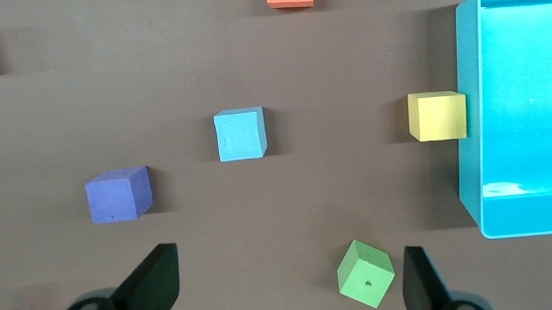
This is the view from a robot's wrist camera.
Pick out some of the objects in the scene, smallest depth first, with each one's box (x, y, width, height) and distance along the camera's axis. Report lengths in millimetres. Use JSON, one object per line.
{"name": "light blue cube", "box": [214, 107, 54, 54], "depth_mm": 510}
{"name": "yellow cube", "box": [407, 91, 60, 51], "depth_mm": 517}
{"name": "purple cube", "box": [85, 166, 69, 57], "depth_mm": 525}
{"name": "green cube", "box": [337, 240, 57, 68], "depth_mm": 546}

